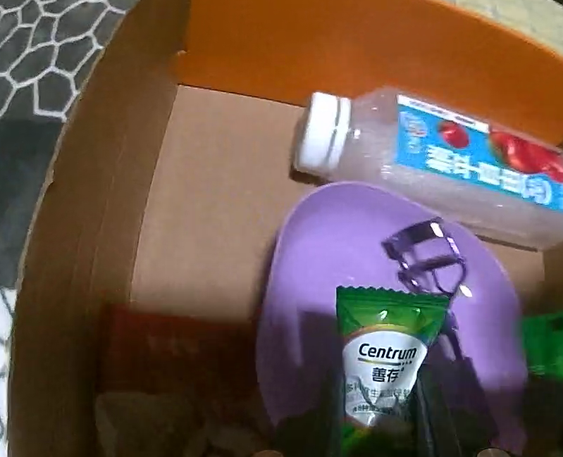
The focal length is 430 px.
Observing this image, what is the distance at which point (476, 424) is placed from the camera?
3.23 inches

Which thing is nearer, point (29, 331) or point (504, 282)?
point (29, 331)

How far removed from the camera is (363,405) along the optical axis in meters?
0.11

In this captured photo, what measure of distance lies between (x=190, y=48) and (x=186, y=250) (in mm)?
101

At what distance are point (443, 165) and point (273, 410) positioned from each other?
13.4 cm

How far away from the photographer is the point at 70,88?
232 mm

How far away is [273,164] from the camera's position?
226mm

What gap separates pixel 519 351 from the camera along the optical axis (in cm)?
17.5

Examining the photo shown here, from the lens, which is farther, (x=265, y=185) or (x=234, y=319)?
(x=265, y=185)

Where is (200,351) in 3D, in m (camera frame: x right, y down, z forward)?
(-0.030, 0.043, 0.150)

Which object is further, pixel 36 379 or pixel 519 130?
pixel 519 130

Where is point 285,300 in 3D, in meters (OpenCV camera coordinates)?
(0.001, 0.027, 0.161)

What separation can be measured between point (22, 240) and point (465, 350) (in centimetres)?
22.3

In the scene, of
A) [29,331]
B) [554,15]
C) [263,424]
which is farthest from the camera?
[554,15]

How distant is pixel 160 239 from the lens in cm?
20.1

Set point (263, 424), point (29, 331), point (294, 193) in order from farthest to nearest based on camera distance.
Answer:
point (294, 193)
point (263, 424)
point (29, 331)

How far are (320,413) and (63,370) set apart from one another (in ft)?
0.26

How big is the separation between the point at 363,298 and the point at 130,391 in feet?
0.29

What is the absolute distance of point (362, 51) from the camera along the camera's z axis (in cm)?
19.8

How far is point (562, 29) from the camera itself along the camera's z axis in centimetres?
36.2

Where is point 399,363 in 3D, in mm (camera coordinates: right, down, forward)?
(31, 36, 109)

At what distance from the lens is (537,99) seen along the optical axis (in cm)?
20.1

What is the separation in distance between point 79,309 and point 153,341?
2.9 centimetres
